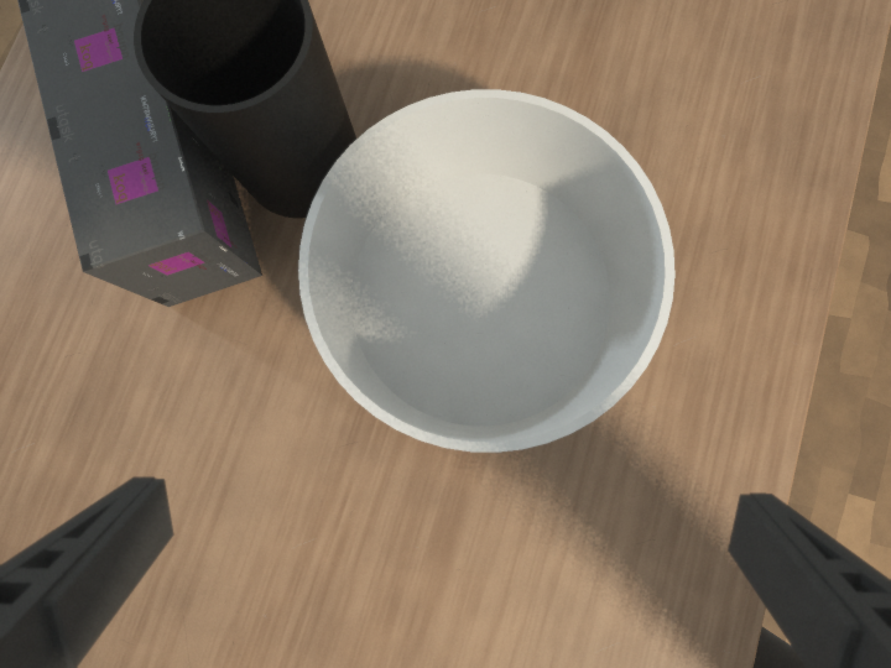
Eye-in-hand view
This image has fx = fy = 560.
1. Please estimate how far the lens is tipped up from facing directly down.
9°.
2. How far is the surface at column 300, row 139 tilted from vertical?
0°.
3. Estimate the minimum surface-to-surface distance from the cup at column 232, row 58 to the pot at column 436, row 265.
1.5 cm.
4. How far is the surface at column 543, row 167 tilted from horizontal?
81°.
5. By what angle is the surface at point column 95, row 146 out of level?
0°.
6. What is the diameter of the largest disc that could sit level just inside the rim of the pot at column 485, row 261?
15.7 cm.
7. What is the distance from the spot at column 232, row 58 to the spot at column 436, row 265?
14.6 cm.
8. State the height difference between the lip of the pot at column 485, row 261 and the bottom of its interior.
6.5 cm.
